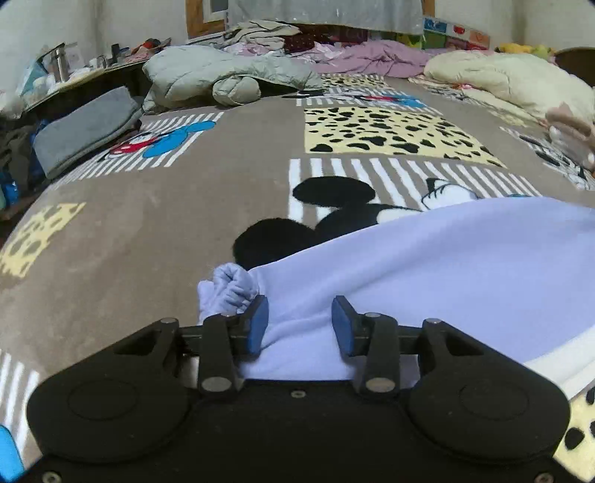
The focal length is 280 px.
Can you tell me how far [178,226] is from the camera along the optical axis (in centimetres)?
21.8

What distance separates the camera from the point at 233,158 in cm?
32.5

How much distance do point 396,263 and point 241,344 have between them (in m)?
0.104

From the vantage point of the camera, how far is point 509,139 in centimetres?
42.4

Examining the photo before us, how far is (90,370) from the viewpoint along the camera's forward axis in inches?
2.05

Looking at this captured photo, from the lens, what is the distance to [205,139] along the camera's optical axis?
1.305 feet

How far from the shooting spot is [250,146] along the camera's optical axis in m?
0.353

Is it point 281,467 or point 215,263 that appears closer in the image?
point 281,467

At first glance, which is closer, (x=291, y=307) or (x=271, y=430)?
(x=271, y=430)

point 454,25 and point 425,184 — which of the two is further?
point 454,25

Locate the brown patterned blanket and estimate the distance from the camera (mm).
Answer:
[149,230], 215 mm

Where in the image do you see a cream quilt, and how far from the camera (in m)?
(502,78), 0.669 m

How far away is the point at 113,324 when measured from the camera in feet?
0.459

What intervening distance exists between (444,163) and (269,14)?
1425 mm

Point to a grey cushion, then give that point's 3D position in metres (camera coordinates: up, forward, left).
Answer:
(82,130), at (0.218, 0.395, 0.433)

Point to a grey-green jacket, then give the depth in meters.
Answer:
[223,74], 0.543 meters

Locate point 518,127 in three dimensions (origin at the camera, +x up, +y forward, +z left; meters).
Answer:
(0.301, 0.521, -0.591)

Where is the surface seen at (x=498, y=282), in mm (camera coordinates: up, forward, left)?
(-28, 144, -130)

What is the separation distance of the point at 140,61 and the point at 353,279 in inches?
59.07

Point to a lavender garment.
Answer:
(446, 271)

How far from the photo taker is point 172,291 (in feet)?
0.533

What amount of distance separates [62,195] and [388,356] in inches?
17.69
